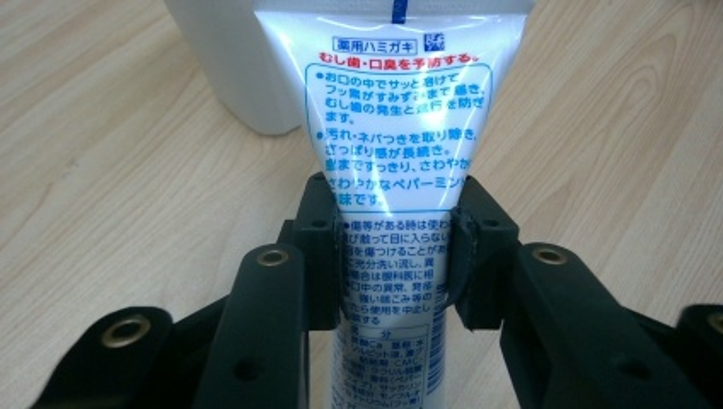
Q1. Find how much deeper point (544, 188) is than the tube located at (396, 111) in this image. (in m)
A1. 0.130 meters

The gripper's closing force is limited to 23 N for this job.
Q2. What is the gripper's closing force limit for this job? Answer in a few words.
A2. 23 N

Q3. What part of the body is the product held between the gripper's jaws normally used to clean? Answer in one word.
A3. Teeth

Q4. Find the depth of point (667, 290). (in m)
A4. 0.195 meters

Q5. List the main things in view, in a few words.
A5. Toothpaste tube, black gripper, white object, wood-grain surface

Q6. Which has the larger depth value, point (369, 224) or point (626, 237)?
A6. point (626, 237)

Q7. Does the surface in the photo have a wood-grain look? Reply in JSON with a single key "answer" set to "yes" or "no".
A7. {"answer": "yes"}

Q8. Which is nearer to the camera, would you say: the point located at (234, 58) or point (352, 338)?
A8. point (352, 338)

